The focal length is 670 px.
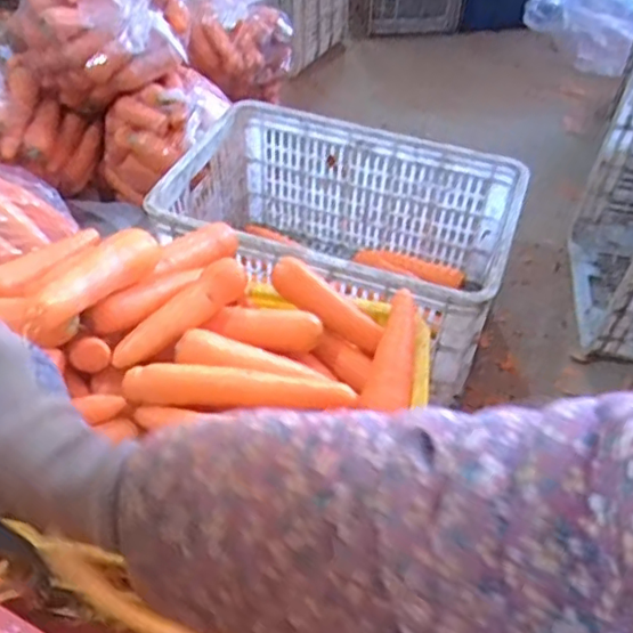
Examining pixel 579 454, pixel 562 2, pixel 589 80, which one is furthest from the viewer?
pixel 562 2

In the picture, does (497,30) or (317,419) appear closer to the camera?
(317,419)

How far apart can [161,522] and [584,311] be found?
1.161 m

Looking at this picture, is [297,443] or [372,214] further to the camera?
[372,214]

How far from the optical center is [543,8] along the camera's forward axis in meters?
2.566

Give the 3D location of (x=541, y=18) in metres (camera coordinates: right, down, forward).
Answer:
(0.847, -1.123, 2.543)

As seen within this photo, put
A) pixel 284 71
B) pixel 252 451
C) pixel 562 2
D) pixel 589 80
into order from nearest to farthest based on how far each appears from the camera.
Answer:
1. pixel 252 451
2. pixel 284 71
3. pixel 589 80
4. pixel 562 2

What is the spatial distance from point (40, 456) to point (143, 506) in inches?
2.09

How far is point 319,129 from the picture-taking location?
1276 mm

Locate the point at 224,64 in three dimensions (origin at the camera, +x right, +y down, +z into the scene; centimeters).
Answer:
(-22.1, -60.2, 160.4)

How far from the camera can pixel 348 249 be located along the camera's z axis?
1.425 meters

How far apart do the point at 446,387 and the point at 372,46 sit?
5.776 feet

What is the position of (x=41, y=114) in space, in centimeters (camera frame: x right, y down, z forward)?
(-57.1, -42.0, 139.3)

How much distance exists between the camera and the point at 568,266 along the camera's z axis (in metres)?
1.391

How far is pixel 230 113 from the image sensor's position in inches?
51.24

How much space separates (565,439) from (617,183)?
1239 millimetres

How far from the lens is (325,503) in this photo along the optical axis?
26.9 cm

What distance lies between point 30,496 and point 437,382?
0.829m

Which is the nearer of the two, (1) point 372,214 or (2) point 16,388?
(2) point 16,388

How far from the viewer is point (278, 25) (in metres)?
1.688

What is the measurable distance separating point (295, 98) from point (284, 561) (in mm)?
1974

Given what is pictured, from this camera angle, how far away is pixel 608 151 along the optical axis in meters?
1.323

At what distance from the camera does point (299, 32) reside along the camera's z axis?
225.2 cm
